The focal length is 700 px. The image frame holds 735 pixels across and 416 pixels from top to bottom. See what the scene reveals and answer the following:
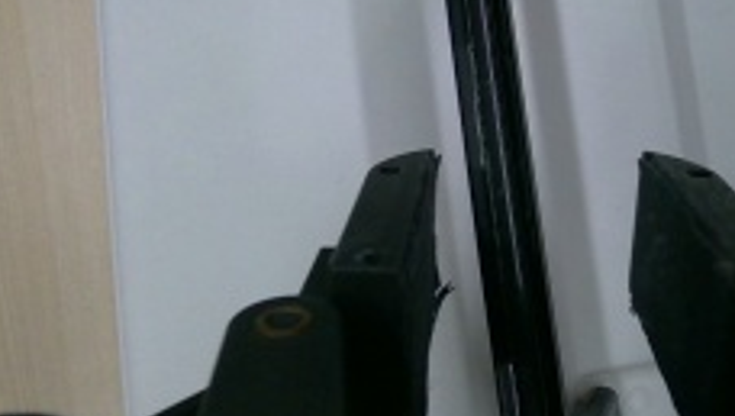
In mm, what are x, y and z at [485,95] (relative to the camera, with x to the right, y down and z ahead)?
(15, -15, 89)

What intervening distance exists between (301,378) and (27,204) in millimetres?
256

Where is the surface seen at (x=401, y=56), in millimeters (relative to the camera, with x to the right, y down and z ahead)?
(7, -31, 140)

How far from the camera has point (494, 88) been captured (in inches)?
3.48

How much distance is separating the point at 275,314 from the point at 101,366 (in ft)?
0.766

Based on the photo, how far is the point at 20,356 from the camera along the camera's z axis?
28.5 cm

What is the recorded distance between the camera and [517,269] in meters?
0.087

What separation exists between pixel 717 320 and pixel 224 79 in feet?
0.339

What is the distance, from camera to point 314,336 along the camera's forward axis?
0.069 meters

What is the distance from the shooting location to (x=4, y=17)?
291 mm

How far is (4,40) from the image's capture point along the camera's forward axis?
29.1cm

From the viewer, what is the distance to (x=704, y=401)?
76mm

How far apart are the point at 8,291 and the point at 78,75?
8.6cm

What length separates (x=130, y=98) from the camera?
0.143 metres

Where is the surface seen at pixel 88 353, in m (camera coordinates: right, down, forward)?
(-0.103, 0.054, 0.284)

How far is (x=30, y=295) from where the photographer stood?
28.6 centimetres
